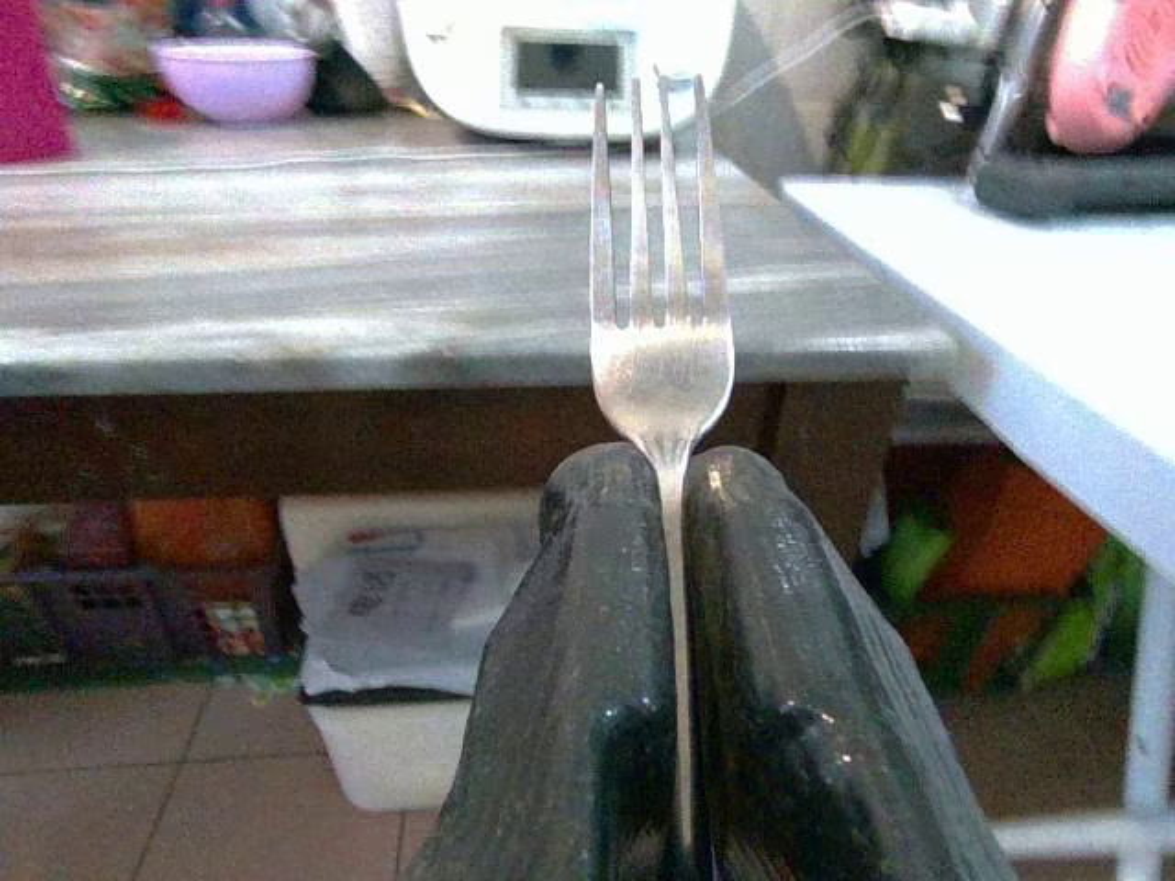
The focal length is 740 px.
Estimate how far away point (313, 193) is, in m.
0.484
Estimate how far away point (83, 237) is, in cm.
39.6
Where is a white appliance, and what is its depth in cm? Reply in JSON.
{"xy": [511, 68], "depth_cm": 62.3}
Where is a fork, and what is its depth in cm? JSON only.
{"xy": [663, 353], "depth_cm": 11.6}
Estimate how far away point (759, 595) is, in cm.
6.6
